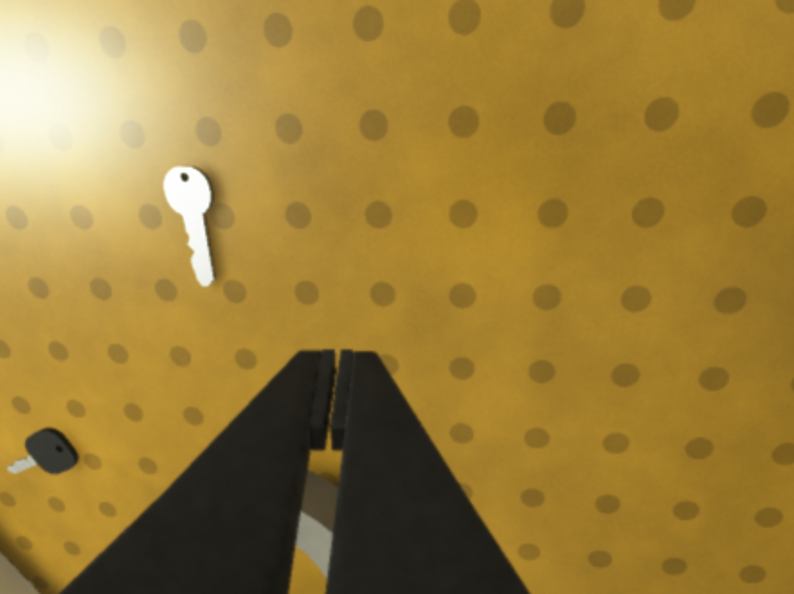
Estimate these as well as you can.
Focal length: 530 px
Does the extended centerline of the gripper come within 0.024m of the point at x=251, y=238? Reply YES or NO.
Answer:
NO
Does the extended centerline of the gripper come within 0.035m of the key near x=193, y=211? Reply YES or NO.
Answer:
NO
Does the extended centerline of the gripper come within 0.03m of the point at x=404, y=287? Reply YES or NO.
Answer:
NO
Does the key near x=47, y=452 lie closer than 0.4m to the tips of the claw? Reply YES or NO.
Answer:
YES
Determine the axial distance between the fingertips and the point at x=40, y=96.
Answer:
Something like 13.0cm.
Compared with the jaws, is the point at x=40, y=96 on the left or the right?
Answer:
Left.
